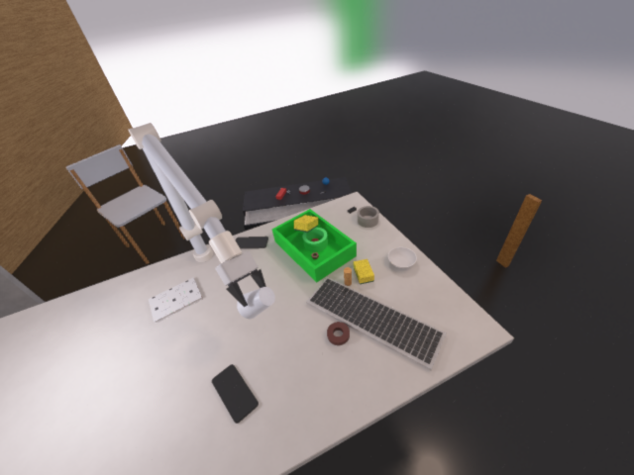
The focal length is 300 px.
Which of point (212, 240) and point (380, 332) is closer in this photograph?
point (212, 240)

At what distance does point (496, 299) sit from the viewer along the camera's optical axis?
2.01 m

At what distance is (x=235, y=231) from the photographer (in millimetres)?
2822

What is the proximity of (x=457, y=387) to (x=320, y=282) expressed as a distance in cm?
114.1

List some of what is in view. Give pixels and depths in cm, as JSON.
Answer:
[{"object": "phone", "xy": [235, 393], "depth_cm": 82.5}, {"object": "keyboard", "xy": [379, 322], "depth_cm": 93.3}]

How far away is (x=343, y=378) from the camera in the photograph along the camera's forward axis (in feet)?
2.73

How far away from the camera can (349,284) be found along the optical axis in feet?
3.49

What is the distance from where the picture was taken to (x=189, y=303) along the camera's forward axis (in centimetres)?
106.6

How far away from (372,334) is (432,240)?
69.94 inches

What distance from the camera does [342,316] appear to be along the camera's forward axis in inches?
37.87

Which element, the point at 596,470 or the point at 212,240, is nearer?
the point at 212,240

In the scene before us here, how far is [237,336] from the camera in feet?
3.16

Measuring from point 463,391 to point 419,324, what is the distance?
1.02m

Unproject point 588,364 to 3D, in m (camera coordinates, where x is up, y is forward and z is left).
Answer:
(-0.711, 1.651, -1.518)

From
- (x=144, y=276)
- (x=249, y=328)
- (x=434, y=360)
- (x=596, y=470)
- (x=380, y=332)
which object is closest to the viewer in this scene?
(x=434, y=360)

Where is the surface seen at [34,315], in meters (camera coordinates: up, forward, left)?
(-0.293, 1.112, 1.064)

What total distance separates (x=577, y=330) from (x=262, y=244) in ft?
6.46

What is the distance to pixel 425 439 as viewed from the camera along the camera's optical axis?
147.0 centimetres
